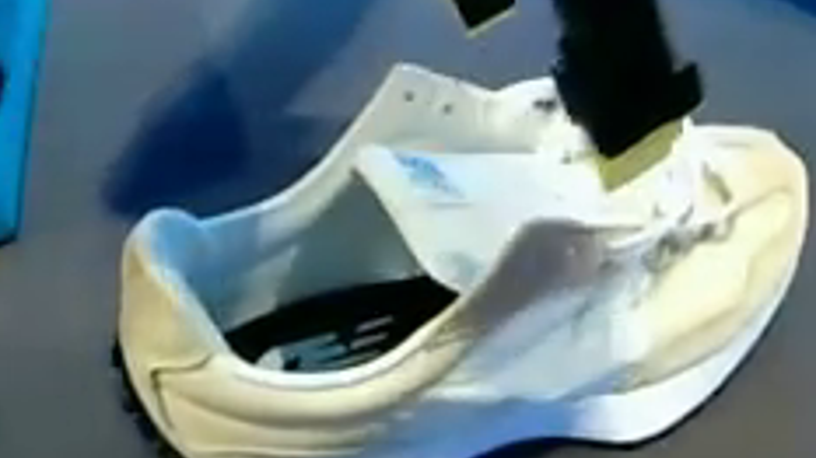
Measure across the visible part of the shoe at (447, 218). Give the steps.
Actual size ~ 13.3 cm
Edge pixels: (400, 67), (516, 441)
Apparent size = sqrt((516 - 400)**2 + (441 - 67)**2) = 392 px
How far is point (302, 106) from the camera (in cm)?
45.5
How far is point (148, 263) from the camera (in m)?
0.209
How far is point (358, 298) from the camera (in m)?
0.276
